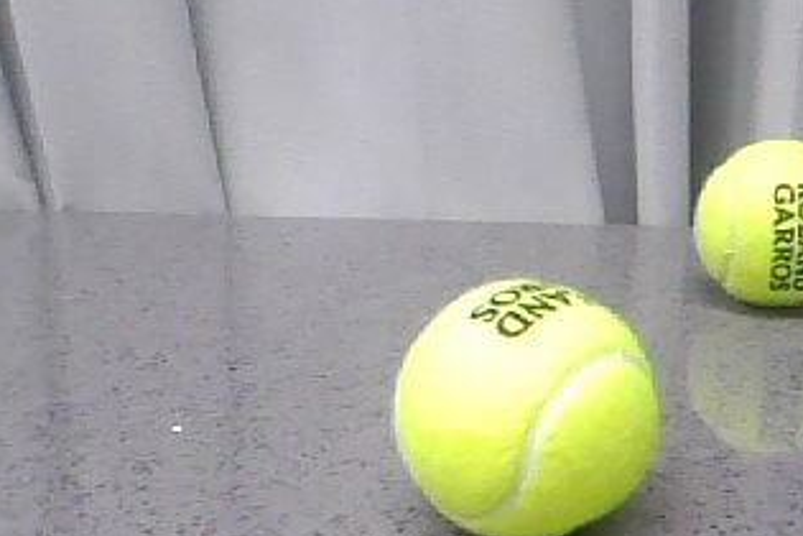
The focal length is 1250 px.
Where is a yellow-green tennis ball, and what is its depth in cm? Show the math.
Pixel: (778, 225)
Endpoints: (780, 141), (780, 305)
Size in the image = 305 - 141 = 164 px
Real size: about 6.6 cm
Depth = focal length * real size / size in the image = 1250 * 6.6 / 164 = 50.3 cm
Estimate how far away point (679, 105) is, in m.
0.64
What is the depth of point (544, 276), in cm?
57.2
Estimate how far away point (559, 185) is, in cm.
65.4
